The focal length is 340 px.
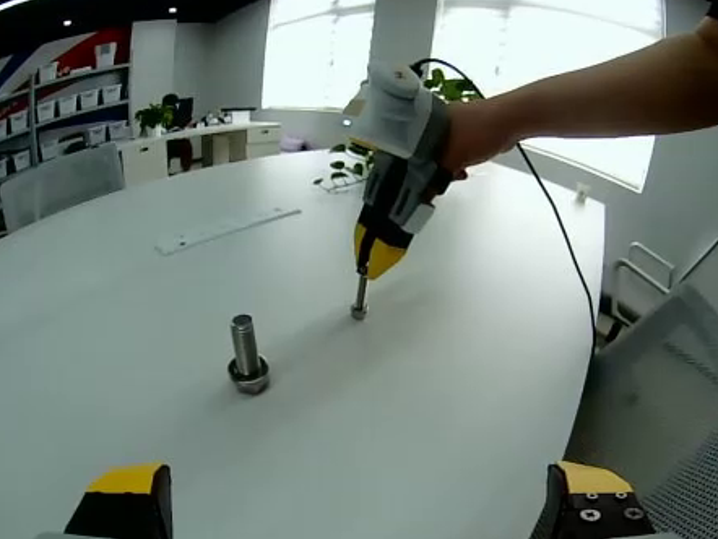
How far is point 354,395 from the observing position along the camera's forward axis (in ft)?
0.892

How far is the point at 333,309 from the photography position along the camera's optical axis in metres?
0.385

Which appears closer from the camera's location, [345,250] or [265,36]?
[345,250]

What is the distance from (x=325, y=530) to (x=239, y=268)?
35.9 centimetres

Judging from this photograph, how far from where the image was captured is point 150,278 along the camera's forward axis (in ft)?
1.351

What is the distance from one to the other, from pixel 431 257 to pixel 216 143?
8.631 ft

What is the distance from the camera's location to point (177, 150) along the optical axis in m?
2.694

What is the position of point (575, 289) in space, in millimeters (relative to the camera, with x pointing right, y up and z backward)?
(379, -22, -519)

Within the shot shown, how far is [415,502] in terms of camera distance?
0.614 ft

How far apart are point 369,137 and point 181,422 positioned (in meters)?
0.264

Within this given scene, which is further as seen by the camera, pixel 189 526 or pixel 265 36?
pixel 265 36

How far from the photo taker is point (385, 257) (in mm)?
317

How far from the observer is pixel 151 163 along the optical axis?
2087 millimetres

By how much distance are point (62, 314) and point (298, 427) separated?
13.84 inches

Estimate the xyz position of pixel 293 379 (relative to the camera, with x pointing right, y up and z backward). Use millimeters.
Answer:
(-56, -93, -281)

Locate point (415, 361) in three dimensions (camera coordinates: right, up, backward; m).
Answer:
(0.054, -0.087, -0.319)

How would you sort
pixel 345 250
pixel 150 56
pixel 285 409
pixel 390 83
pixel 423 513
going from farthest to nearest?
1. pixel 150 56
2. pixel 345 250
3. pixel 285 409
4. pixel 390 83
5. pixel 423 513

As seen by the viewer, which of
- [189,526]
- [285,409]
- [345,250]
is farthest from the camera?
[345,250]

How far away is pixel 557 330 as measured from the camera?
0.394 m

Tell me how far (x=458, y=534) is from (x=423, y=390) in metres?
0.134

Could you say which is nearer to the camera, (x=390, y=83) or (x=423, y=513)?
(x=423, y=513)

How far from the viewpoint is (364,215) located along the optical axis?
1.133 feet

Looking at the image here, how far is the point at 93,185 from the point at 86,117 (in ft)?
11.368
